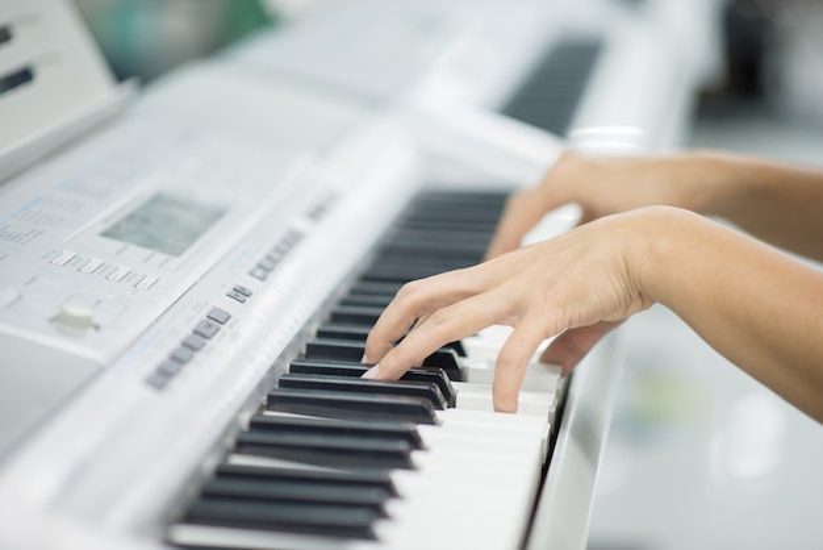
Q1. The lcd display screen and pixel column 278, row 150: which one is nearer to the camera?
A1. the lcd display screen

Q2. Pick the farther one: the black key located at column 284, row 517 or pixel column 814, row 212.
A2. pixel column 814, row 212

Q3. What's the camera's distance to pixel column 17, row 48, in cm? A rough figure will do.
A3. 84 cm

